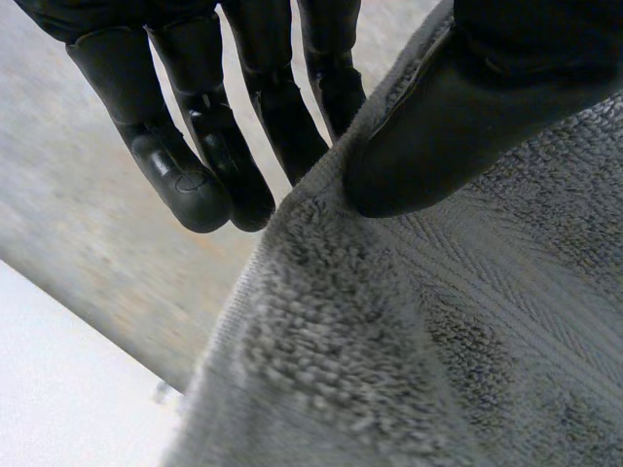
Depth estimate for the spot at pixel (53, 101), please. Answer in millimetres. Tell me briefly. -> The spot at pixel (53, 101) sits about 645 mm away.
Depth estimate for the spot at pixel (107, 417), please. Answer in millimetres. Tell me briefly. -> The spot at pixel (107, 417) sits about 546 mm away.
Depth estimate for the spot at pixel (122, 418), please. Answer in millimetres. Tell me briefly. -> The spot at pixel (122, 418) sits about 553 mm away.
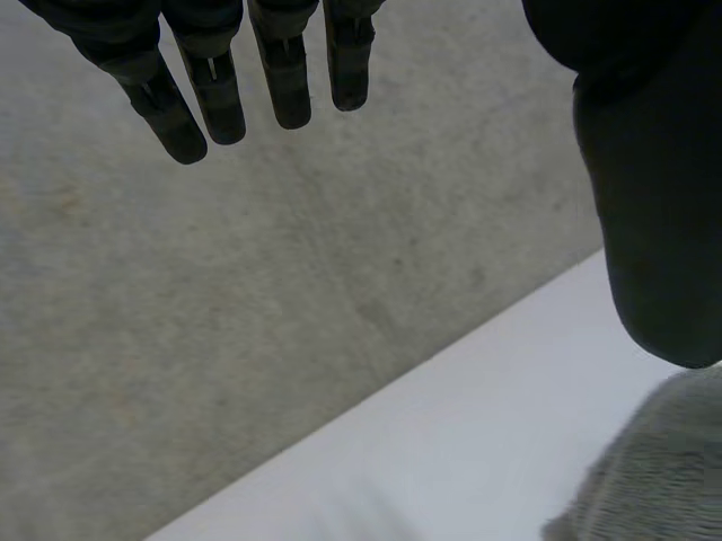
Depth estimate for the spot at pixel (613, 372), please. Answer in millimetres. Tell me briefly. -> The spot at pixel (613, 372) sits about 441 mm away.
Depth estimate for the spot at pixel (531, 210), please. Answer in millimetres. Tell me briefly. -> The spot at pixel (531, 210) sits about 742 mm away.
Depth estimate for the spot at pixel (218, 148), please. Answer in millimetres. Tell me briefly. -> The spot at pixel (218, 148) sits about 580 mm away.
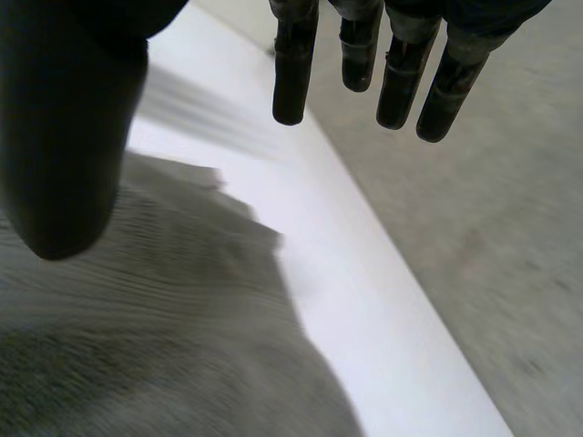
Depth estimate for the spot at pixel (506, 386), please. Answer in millimetres. Tell me briefly. -> The spot at pixel (506, 386) sits about 510 mm away.
Depth estimate for the spot at pixel (570, 345), please. Answer in millimetres. Tell me briefly. -> The spot at pixel (570, 345) sits about 471 mm away.
Depth estimate for the spot at pixel (419, 287), please. Answer in millimetres. Tell me briefly. -> The spot at pixel (419, 287) sits about 588 mm away.
